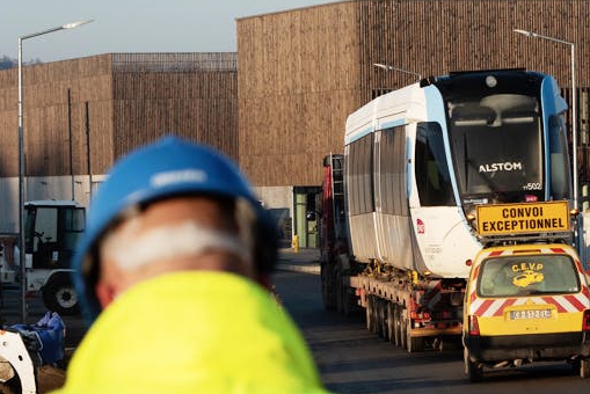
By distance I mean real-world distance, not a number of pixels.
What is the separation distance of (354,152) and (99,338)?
109ft

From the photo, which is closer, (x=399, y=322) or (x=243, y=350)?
(x=243, y=350)

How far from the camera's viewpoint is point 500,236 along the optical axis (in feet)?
79.4

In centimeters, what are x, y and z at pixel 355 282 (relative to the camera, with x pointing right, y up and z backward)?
(127, -180, -3466)

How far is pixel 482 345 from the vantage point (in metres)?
21.8

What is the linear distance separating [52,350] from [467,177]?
303 inches

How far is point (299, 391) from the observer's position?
2157 mm

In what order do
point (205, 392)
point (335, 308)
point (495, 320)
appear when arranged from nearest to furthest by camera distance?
point (205, 392)
point (495, 320)
point (335, 308)

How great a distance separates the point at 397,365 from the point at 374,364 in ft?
1.42

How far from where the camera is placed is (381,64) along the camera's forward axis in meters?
76.7

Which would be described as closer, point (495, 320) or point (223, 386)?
point (223, 386)

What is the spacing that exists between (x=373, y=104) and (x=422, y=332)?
7254 mm

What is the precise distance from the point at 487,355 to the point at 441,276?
4.67 m

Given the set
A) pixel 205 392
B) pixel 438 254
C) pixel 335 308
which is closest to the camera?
pixel 205 392

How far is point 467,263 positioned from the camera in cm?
2578

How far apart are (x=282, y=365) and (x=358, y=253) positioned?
33.1 m

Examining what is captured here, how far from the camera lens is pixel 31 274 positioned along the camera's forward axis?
41.0 m

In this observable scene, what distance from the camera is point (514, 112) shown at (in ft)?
87.1

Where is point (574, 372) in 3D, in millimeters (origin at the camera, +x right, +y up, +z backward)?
(3956, -2494, -23013)

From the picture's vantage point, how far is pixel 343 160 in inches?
1586

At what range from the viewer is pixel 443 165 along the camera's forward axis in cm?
2653

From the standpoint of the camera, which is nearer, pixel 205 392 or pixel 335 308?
pixel 205 392

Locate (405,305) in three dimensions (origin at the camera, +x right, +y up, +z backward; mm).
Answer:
(1820, -1797, -27124)
